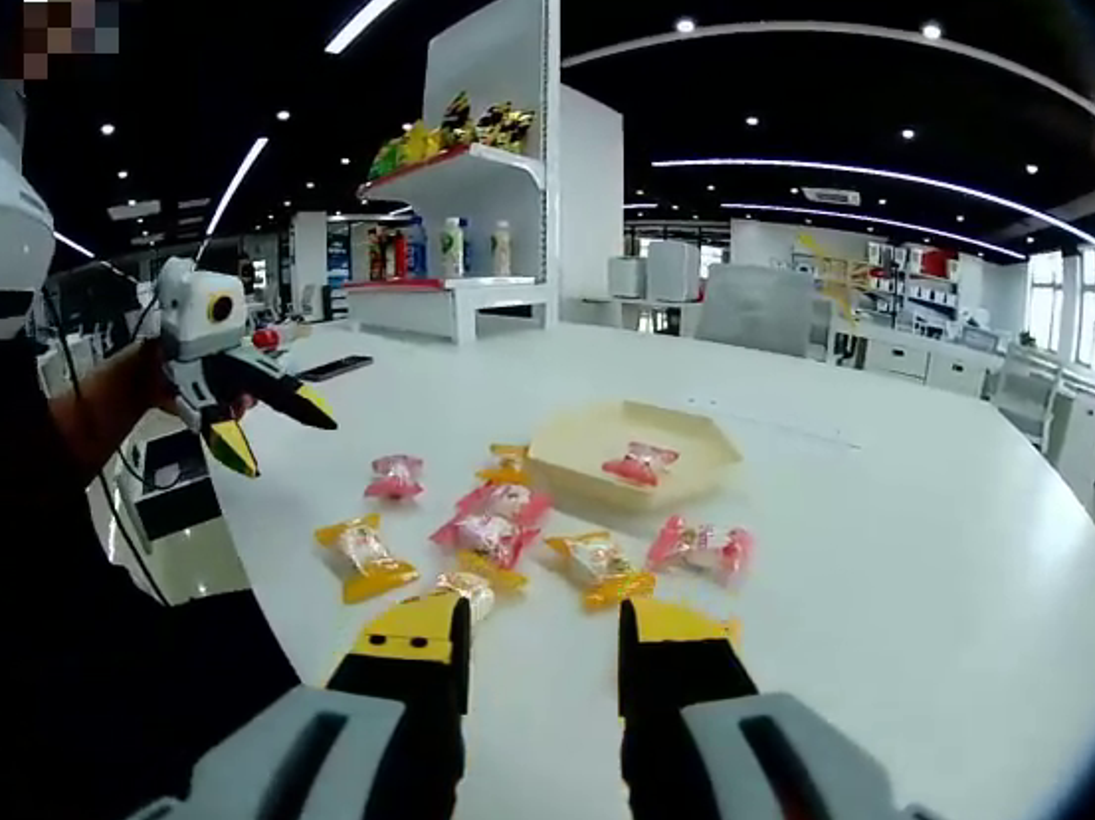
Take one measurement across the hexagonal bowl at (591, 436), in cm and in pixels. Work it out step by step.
True size: about 19.3 cm
Edge pixels: (532, 444), (727, 467)
Size in pixels = sqrt((727 - 532)^2 + (467 - 444)^2) = 196 px
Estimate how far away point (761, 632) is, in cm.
19.2
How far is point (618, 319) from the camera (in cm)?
328.0
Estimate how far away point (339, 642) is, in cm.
18.8
